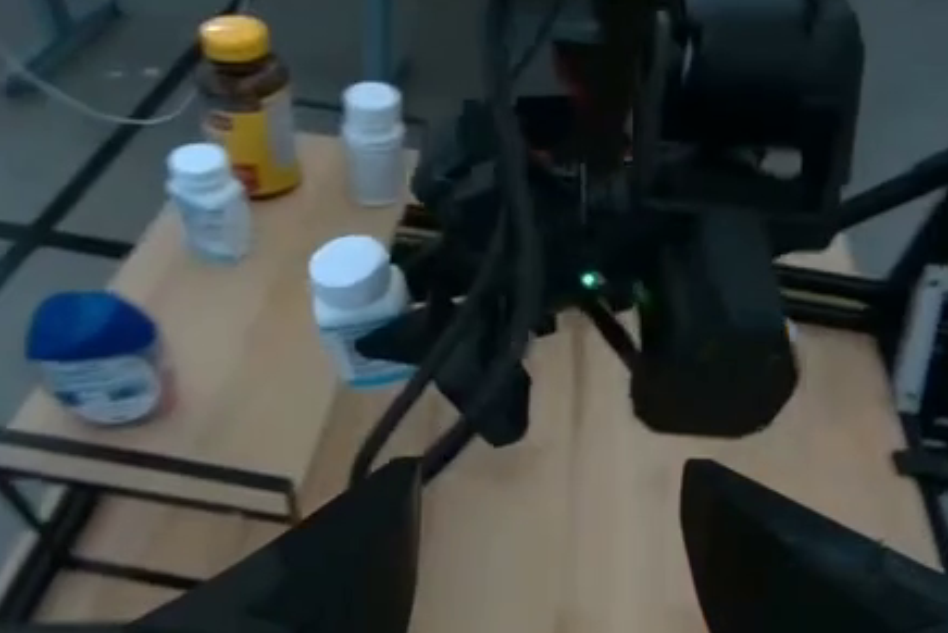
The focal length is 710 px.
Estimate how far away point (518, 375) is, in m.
0.30
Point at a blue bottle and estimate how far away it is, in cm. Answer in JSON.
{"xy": [94, 353], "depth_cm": 40.1}
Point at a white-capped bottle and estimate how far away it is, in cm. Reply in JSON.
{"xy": [205, 192], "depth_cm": 51.0}
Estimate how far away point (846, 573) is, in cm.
6.9
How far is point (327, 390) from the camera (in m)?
0.49
